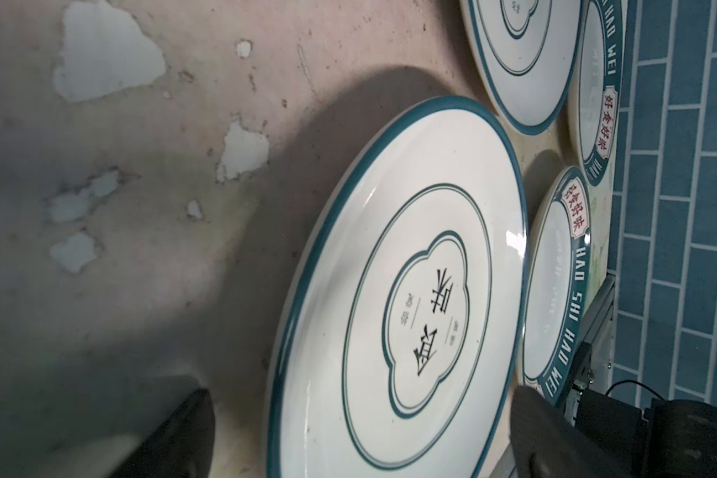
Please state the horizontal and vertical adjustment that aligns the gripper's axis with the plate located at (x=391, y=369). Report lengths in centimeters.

right: 1.4 cm, down: 4.0 cm

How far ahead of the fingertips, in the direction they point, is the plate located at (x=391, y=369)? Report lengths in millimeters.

42 mm

